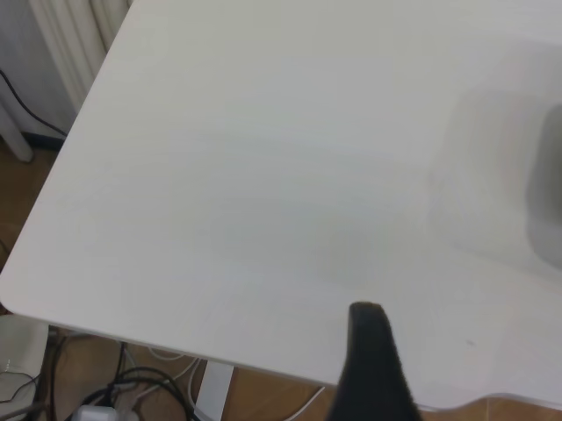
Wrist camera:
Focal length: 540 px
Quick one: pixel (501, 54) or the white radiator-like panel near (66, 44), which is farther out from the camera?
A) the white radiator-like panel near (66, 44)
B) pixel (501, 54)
A)
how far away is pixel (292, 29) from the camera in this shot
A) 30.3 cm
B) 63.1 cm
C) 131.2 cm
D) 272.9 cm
B)
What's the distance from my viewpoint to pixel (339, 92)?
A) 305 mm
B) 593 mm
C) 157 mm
B)
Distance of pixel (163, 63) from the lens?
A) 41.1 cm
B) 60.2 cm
B)
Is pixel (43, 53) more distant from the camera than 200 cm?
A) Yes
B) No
B)
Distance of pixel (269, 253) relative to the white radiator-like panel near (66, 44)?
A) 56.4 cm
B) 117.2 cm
A)
